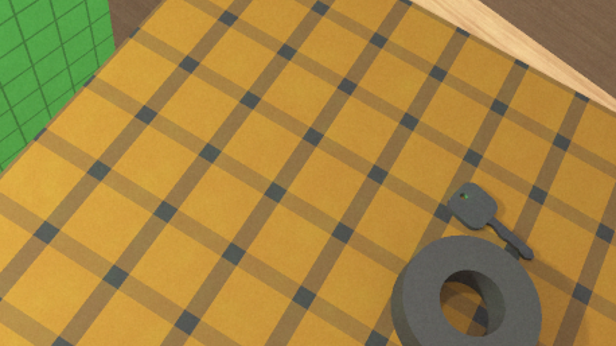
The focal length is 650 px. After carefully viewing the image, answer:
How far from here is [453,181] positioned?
0.356 metres

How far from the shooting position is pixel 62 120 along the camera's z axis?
331 mm

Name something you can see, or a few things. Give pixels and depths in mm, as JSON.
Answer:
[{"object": "key", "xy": [482, 214], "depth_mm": 345}]

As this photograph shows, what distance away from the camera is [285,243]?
0.322 meters

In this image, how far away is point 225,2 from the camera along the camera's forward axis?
385 mm

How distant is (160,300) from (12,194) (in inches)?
3.56

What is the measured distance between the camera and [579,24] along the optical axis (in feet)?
5.332

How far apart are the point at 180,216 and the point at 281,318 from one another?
71mm

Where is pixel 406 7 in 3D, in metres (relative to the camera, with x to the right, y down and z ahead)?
(0.061, -0.102, 0.407)

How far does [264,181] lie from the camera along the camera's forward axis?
0.336 m

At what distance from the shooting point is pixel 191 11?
0.377m

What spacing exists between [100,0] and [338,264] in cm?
60.2

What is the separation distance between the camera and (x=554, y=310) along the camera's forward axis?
331mm

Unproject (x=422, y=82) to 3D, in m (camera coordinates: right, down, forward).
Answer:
(0.067, -0.052, 0.383)

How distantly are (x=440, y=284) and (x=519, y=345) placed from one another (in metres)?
0.044
